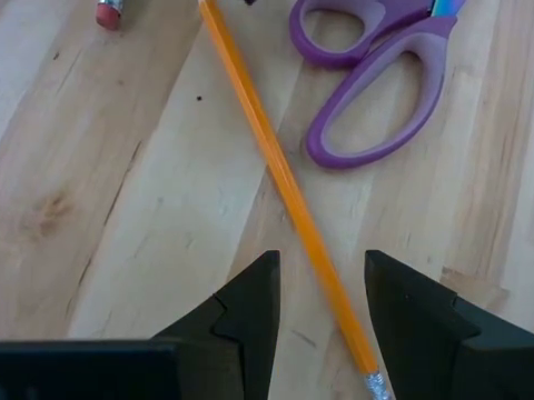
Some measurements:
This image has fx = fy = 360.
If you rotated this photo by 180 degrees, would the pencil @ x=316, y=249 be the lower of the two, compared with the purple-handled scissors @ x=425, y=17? no
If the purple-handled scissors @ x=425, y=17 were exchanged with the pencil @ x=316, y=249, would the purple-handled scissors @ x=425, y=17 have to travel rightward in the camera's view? no
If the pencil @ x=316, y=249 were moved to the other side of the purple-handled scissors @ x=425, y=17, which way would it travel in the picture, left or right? right
